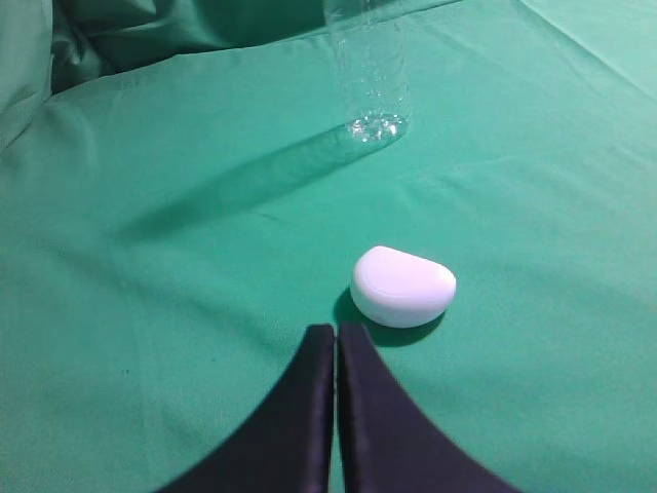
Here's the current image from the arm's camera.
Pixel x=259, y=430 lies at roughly 75 mm from the camera.
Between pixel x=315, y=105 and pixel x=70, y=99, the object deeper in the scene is pixel x=70, y=99.
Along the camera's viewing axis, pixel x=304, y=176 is 410 mm out.
